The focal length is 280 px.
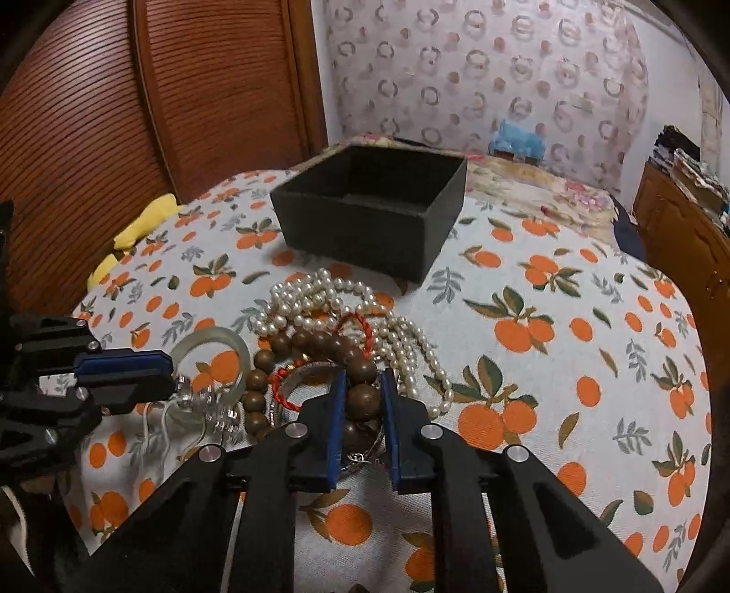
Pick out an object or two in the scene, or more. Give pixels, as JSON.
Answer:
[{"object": "silver metal bangle", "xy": [315, 366]}, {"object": "wooden bead bracelet", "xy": [355, 365]}, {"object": "thin red cord bracelet", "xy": [360, 321]}]

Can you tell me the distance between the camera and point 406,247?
0.578 ft

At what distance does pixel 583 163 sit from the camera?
126.5 cm

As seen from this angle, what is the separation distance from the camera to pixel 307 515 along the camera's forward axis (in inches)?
4.12

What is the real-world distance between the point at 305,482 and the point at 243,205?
343 mm

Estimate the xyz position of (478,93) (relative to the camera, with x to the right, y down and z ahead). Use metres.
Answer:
(0.771, -1.434, 1.359)

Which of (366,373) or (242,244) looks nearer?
(366,373)

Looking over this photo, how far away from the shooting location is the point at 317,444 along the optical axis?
0.076 m

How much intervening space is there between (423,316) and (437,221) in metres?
0.067

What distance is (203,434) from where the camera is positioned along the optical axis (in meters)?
0.133

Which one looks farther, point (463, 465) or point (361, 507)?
point (361, 507)

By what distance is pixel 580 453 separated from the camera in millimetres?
103

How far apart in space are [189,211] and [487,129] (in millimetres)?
1952

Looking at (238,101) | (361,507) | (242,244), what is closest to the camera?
(361,507)

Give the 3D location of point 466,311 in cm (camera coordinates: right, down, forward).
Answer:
(6.8, 0.2, 17.7)

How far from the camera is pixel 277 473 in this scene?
0.060 metres

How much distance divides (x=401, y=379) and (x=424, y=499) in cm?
6.5

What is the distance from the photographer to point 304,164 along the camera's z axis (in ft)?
3.515
